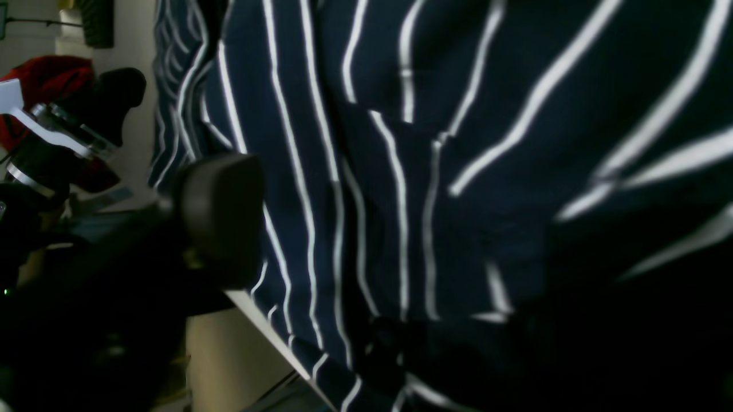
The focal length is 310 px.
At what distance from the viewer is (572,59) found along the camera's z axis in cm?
6.8

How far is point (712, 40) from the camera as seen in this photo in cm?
6.4

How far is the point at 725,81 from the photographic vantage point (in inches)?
2.50

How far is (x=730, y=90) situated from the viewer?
0.06 meters

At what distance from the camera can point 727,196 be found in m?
0.07

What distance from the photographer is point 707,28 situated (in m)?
0.06
